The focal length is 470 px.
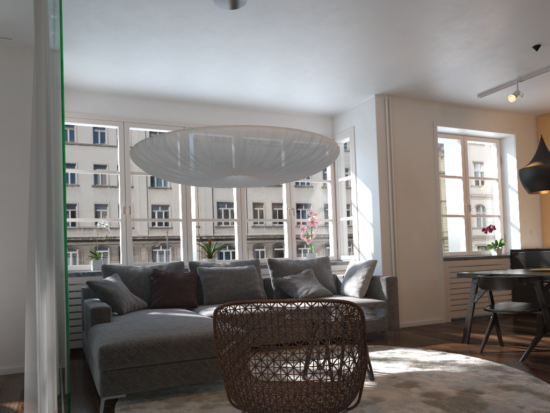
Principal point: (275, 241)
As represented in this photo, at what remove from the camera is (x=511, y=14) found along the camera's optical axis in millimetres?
3851

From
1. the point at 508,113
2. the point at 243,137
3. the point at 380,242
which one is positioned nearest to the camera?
the point at 243,137

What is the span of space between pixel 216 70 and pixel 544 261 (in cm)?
464

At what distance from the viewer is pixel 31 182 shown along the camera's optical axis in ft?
8.27

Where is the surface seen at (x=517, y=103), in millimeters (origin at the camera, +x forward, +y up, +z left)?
(6206, 1811, -3168)

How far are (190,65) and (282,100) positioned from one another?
1.44m

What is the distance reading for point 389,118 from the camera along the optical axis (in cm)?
574

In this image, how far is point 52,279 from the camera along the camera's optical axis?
263 cm

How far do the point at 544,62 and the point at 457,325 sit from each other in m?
3.02

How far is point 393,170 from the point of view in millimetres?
5690

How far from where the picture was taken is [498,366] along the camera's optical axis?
3590mm

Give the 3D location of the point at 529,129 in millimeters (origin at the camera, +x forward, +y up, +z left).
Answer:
(6792, 1613, -3637)

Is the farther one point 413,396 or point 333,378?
point 413,396

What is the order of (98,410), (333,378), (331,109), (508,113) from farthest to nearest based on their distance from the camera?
1. (508,113)
2. (331,109)
3. (98,410)
4. (333,378)

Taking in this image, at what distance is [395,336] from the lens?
5075 millimetres

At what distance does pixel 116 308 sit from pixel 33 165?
6.20ft

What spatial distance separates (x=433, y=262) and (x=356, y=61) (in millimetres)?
2654

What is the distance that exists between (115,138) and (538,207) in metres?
57.9

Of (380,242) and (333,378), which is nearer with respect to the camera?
(333,378)

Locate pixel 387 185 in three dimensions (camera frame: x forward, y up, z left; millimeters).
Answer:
(5686, 682, -1347)

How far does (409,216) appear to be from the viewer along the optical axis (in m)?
5.81

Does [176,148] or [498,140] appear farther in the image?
[498,140]

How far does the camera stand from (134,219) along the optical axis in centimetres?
536
